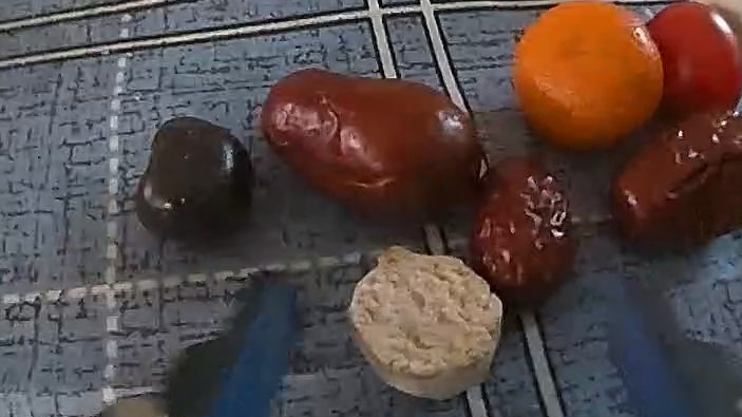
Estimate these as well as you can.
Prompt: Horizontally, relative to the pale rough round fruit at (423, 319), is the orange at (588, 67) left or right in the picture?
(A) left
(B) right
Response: (B)

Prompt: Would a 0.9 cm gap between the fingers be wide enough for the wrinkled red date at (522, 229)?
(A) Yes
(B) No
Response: (B)

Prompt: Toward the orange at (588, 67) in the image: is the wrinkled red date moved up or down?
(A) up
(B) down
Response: (A)

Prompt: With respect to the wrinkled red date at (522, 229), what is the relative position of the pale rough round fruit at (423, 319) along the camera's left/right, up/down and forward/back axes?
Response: left: 1.8 cm / down: 1.4 cm / back: 1.2 cm

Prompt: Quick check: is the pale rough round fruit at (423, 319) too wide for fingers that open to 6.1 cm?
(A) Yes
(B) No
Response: (B)

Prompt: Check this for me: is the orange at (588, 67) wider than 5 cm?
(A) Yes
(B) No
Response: (B)

